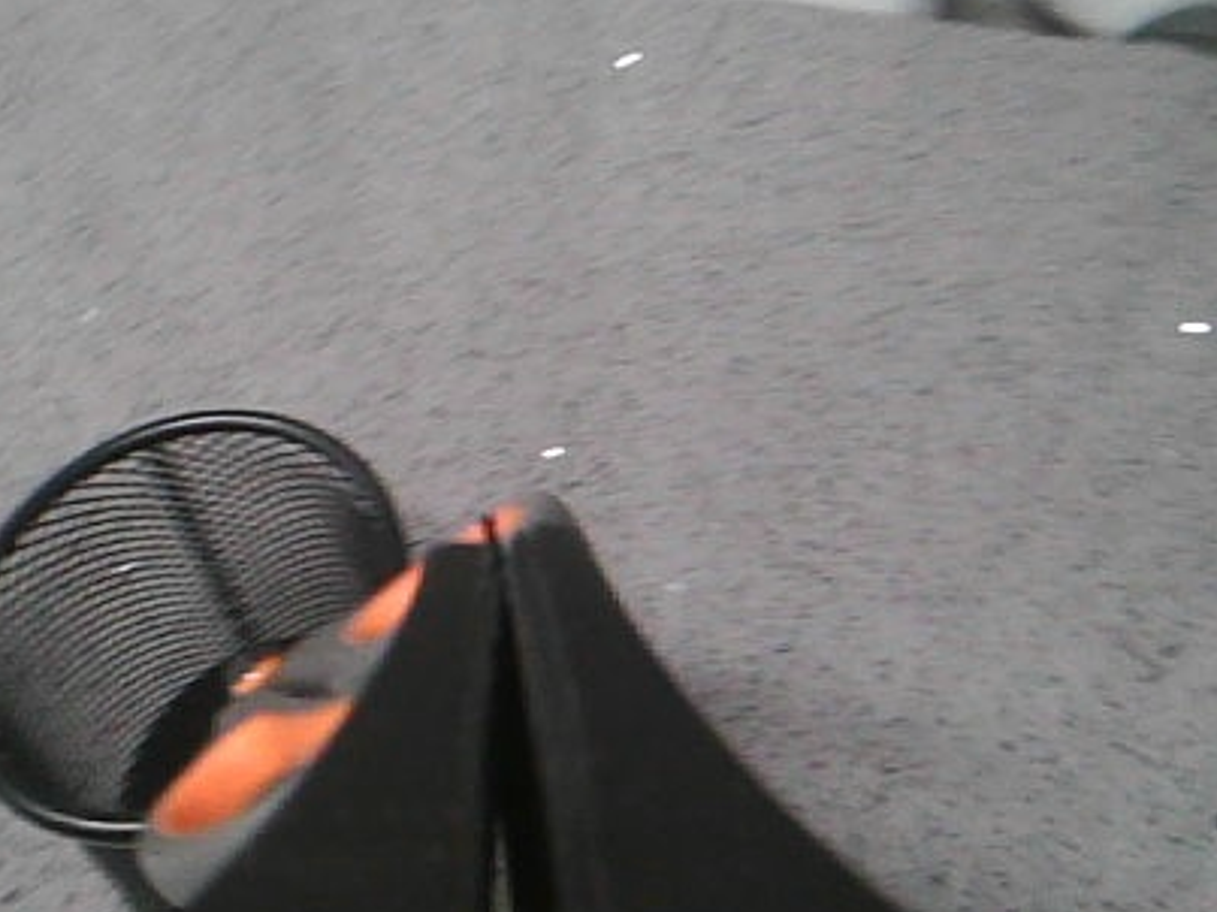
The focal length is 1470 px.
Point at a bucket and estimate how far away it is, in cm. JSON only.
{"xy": [173, 430], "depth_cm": 30.5}
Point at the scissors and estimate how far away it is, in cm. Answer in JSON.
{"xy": [261, 747], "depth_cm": 22.6}
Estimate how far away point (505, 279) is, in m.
0.452
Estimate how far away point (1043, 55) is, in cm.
48.7
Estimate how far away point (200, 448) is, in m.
0.310
